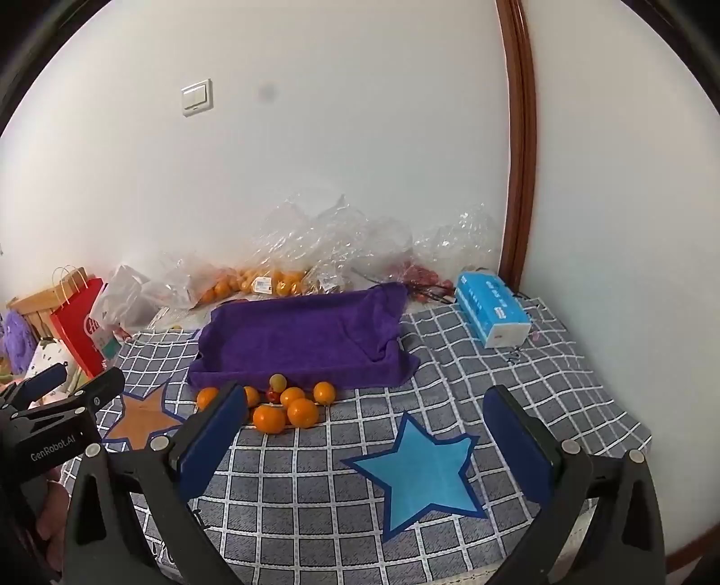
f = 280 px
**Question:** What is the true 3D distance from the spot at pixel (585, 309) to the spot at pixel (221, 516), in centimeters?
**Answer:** ~69.7 centimeters.

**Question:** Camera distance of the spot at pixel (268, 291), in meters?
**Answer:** ~0.609 meters.

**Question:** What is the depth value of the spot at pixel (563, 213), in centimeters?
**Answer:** ~47.3 centimeters.

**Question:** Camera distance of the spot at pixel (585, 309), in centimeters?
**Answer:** ~43.9 centimeters.

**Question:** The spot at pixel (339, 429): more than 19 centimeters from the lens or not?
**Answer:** Yes.

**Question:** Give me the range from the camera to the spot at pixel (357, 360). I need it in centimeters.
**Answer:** ~43.1 centimeters.

